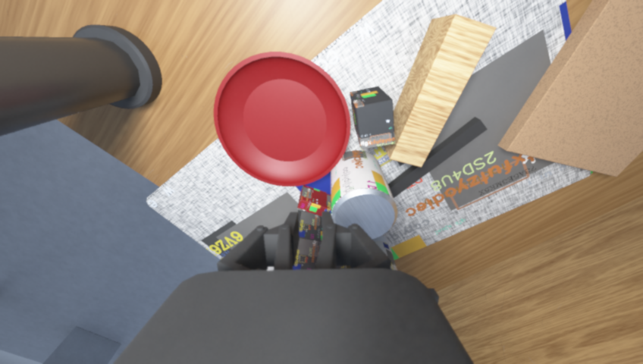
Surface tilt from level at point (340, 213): 1°
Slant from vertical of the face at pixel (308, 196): 0°
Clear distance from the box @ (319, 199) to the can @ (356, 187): 1.4 cm
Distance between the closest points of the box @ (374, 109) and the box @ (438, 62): 1.0 cm
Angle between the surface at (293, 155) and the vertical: 90°
